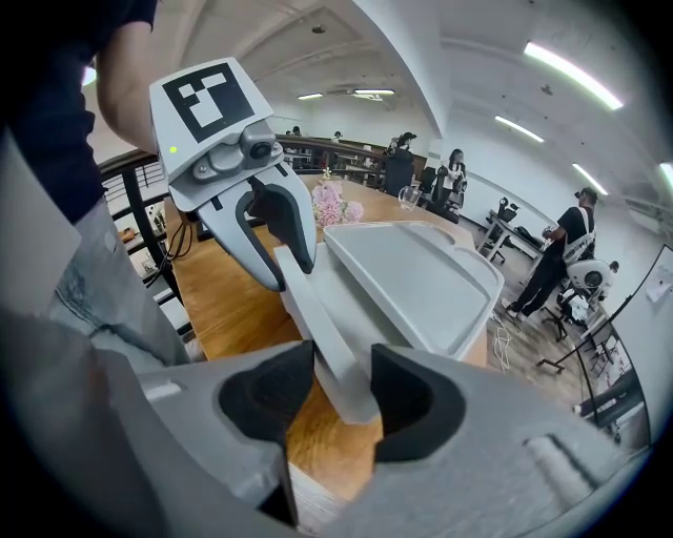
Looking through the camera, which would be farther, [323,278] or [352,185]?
[352,185]

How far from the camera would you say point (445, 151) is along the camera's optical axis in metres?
3.57

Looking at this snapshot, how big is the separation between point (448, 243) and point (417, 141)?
218.93 inches

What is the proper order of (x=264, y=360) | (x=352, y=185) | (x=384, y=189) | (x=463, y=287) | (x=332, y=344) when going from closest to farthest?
(x=264, y=360) < (x=332, y=344) < (x=463, y=287) < (x=352, y=185) < (x=384, y=189)

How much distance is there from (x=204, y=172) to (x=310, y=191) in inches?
24.05

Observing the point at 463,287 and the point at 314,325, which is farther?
the point at 463,287

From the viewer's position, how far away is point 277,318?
0.598ft

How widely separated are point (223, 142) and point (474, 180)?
5739mm

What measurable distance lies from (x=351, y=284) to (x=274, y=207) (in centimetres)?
14.0

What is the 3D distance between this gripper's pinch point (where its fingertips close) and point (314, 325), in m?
0.01

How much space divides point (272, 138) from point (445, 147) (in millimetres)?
5696

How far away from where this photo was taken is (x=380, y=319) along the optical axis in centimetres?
18.3

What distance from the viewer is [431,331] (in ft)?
0.36

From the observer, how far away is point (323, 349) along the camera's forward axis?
95mm

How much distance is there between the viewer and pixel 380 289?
0.12 m

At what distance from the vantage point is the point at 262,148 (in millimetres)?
100

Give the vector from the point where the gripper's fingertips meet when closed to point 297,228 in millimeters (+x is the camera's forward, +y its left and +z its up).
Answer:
(44, 36, 89)

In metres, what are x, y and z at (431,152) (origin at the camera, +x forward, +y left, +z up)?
(3.787, -2.724, 3.363)

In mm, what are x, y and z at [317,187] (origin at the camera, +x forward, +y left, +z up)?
(362, 57, 189)

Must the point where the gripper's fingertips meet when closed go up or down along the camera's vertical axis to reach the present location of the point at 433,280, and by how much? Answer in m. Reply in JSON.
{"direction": "up", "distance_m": 0.036}

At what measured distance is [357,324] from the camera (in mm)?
178

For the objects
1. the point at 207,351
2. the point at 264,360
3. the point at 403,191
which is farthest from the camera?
the point at 403,191

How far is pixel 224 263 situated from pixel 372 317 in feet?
0.82

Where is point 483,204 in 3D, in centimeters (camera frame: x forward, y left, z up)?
(361.1, -424.0, 180.7)

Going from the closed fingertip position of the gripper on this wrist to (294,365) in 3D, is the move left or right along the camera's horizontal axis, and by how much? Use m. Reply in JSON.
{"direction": "left", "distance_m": 0.019}

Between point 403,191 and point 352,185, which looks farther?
point 352,185

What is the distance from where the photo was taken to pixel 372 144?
4.38 m
